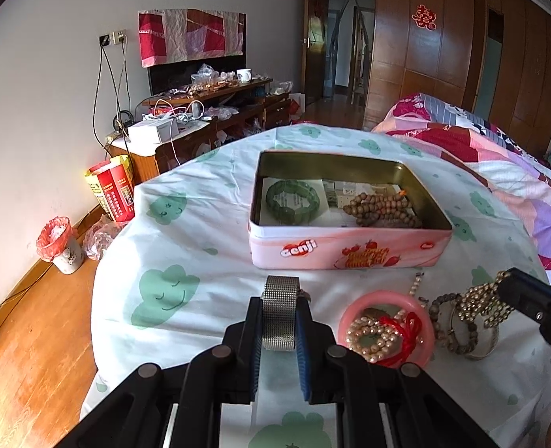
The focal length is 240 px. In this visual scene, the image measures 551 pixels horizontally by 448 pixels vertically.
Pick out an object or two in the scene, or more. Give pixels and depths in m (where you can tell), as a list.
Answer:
- bin (61, 245)
- strand (479, 305)
- cluttered cabinet (203, 119): 1.162 m
- quilted bed (491, 158)
- thin metal bangle (493, 345)
- open pink tin (349, 253): 0.199 m

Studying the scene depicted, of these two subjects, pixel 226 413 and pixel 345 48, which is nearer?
pixel 226 413

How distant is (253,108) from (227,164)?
1389mm

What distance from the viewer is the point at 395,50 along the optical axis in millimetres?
2032

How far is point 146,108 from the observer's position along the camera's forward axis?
1.192 metres

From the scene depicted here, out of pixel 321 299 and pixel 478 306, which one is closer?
pixel 478 306

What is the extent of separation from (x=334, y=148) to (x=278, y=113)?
5.354ft

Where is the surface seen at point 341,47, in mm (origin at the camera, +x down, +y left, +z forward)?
(-3618, -1320, 3858)

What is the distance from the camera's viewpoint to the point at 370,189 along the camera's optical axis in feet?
1.032

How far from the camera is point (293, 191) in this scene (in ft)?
0.929

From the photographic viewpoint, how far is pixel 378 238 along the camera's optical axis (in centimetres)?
18.8

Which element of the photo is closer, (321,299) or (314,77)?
(321,299)

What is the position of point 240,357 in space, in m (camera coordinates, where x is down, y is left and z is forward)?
(0.046, 0.012, 0.075)

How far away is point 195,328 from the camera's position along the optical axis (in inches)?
5.98

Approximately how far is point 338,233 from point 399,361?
0.108m

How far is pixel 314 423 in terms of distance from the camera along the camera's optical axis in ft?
0.344

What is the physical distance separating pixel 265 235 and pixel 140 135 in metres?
1.050

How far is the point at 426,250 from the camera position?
0.197m
